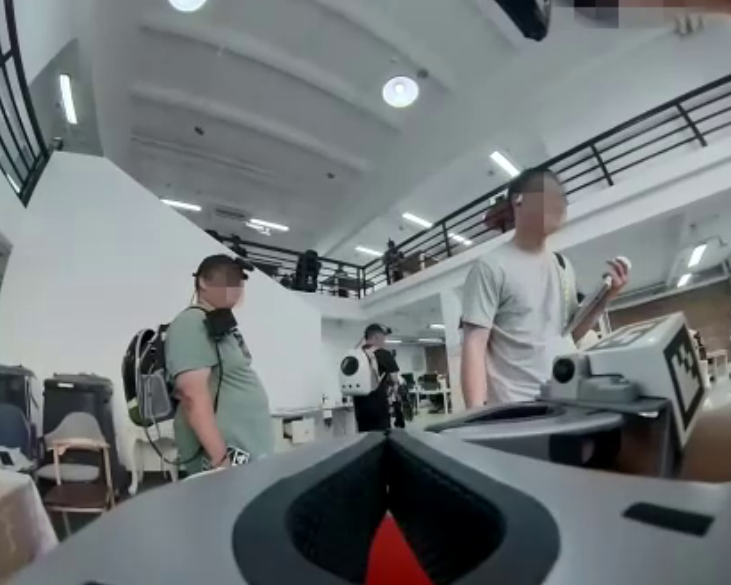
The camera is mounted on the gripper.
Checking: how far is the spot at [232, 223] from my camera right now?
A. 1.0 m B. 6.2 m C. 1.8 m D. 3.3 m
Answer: B
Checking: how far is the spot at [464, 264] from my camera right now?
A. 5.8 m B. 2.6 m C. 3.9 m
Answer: C
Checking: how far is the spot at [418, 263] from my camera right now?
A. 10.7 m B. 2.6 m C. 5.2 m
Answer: C
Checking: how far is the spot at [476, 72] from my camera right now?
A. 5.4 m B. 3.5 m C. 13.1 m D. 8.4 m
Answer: B
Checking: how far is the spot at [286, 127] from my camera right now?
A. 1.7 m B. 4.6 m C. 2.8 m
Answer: B
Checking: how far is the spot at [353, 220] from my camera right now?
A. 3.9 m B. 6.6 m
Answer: B
